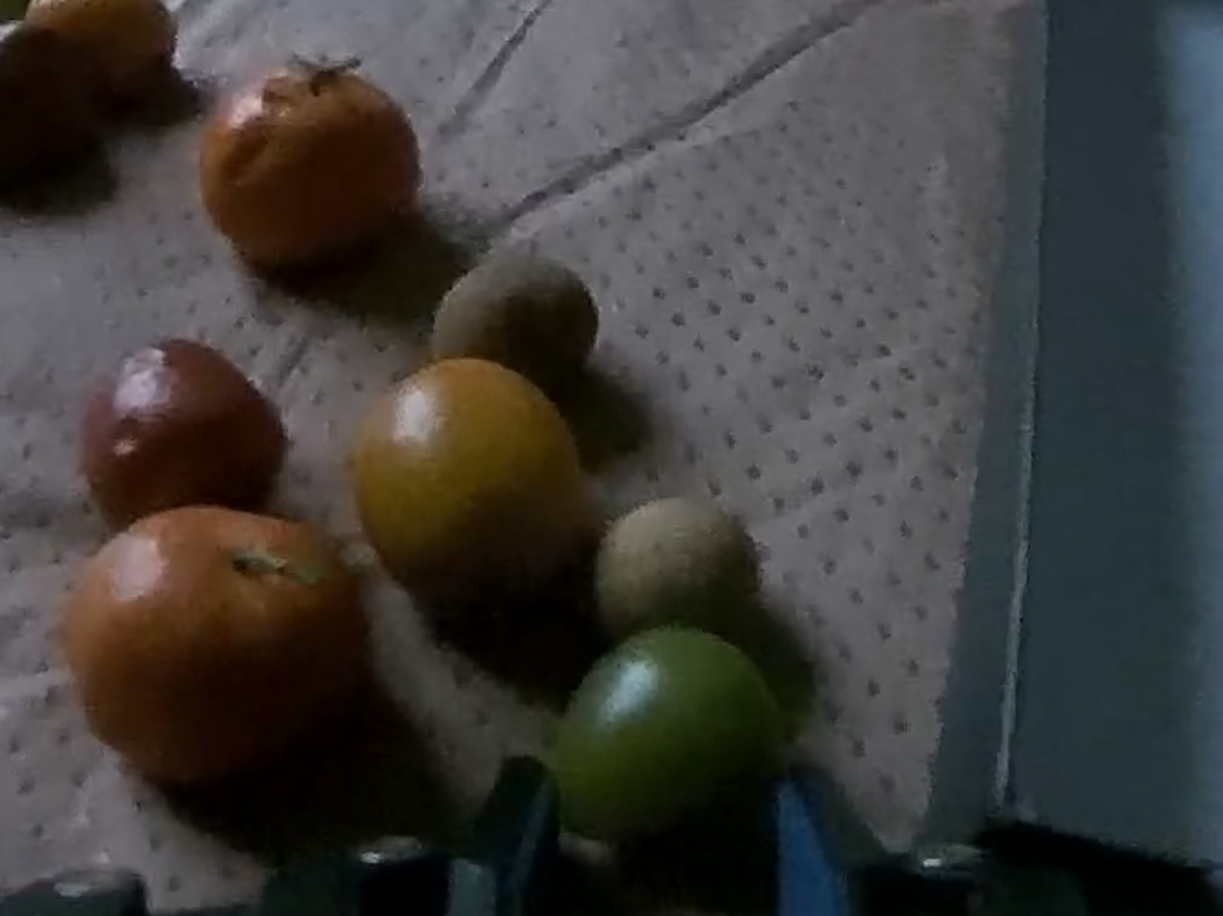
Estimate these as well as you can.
Input: In the OpenGL convention, where the camera looks down the negative z axis, which object has a z value nearer to zero, the small orange located at x=309, y=160 or the orange fruit located at x=206, y=632?
Output: the orange fruit
Input: Would moving the orange fruit located at x=206, y=632 rightward in the camera view bring it horizontally closer to the green fruit located at x=676, y=724?
Output: yes
Input: If this photo were printed as a transparency, would the small orange located at x=309, y=160 appear on the right or left when viewed face-up?
Output: left
Input: Supposing the image were spun a quarter turn twice, would the orange fruit located at x=206, y=632 lie to the left or right of the green fruit located at x=676, y=724?
Output: right
Input: If this photo were printed and then turned round through a full circle, which side would the small orange located at x=309, y=160 be on, right or left?
Output: left
